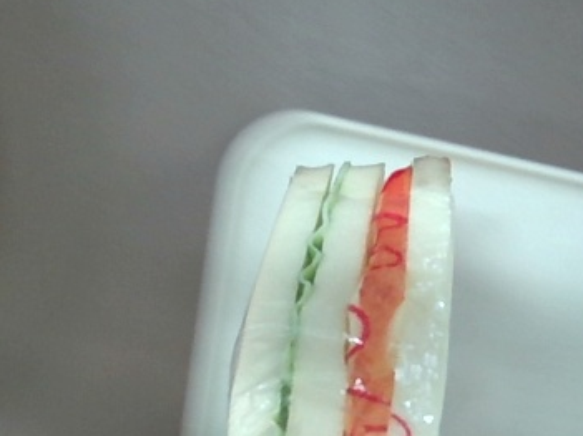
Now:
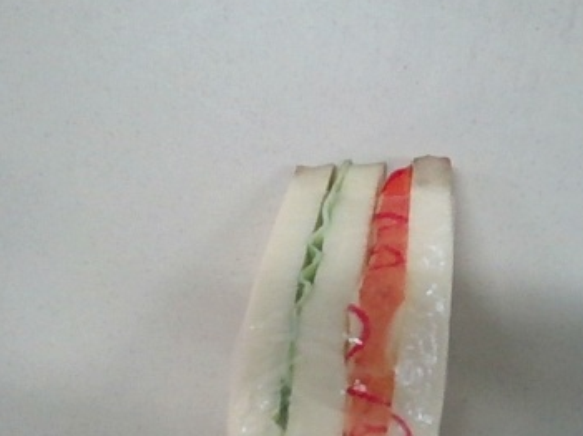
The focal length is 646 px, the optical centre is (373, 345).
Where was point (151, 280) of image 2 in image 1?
[455, 420]
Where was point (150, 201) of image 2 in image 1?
[463, 366]
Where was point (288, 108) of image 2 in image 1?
[572, 311]
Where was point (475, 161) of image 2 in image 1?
out of view
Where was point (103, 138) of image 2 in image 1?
hidden
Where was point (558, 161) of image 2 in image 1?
out of view
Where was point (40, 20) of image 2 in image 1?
hidden
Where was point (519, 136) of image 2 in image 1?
out of view
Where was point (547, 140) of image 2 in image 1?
out of view
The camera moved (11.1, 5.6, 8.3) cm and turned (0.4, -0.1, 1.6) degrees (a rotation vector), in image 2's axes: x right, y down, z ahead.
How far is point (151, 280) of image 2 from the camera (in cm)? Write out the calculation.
Same point in image 1: (455, 420)
Lens distortion: small
With the camera's turn undone = (455, 420) rotated by (-0.4, 0.1, -1.6) degrees = (458, 422)
Shift in x = 458 - 151 = 307 px
Pixels from centre = 458 - 373 = 85 px
Depth = (focal length × move right - pixels from centre × move ahead) / shift = (646 × 11.1 - 85 × 8.3) / 307 = (7170.6 - 705.5) / 307 = 6465.1 / 307 = 21.1 cm
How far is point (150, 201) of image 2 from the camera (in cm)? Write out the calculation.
Same point in image 1: (463, 366)
Lens distortion: small
With the camera's turn undone = (463, 366) rotated by (-0.4, 0.1, -1.6) degrees = (465, 368)
Shift in x = 465 - 150 = 315 px
Pixels from centre = 465 - 373 = 92 px
Depth = (focal length × move right - pixels from centre × move ahead) / shift = (646 × 11.1 - 92 × 8.3) / 315 = (7170.6 - 763.6) / 315 = 6407 / 315 = 20.3 cm
